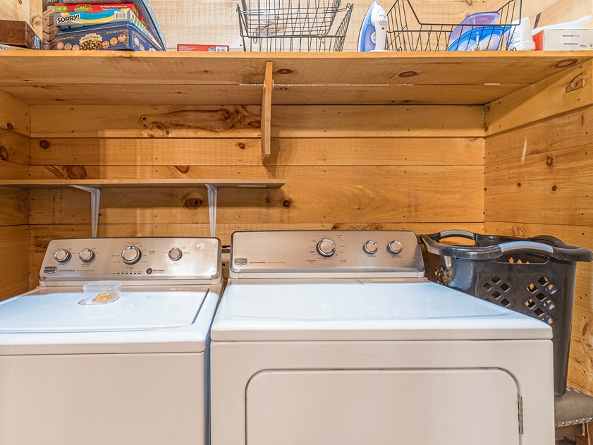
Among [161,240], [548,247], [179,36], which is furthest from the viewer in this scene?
[179,36]

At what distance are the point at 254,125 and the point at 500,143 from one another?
3.39ft

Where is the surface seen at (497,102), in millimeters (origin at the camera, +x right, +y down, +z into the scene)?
(830, -506, 1727)

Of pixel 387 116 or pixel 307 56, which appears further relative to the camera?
pixel 387 116

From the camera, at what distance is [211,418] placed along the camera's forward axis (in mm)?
797

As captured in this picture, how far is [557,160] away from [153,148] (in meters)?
1.52

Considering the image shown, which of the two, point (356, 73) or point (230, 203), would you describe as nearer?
point (356, 73)

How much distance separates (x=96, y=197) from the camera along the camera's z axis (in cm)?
157

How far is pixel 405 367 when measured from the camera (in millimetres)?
861

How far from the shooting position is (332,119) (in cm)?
173

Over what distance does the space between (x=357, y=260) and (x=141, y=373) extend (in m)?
0.86

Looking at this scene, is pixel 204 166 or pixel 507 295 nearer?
pixel 507 295

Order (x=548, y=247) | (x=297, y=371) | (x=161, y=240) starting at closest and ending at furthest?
(x=297, y=371) < (x=548, y=247) < (x=161, y=240)

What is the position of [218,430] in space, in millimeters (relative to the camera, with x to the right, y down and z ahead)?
(-165, 433, 794)

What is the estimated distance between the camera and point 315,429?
0.83 m

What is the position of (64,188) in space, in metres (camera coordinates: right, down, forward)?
(-1.03, -0.15, 1.59)

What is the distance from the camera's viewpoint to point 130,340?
2.51ft

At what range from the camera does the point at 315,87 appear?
1525 millimetres

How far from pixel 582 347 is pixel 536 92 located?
2.89 feet

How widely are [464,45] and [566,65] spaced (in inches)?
12.3

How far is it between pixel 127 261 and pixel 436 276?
3.64ft

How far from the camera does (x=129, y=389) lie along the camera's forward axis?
0.76 meters

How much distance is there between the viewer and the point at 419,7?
69.5 inches
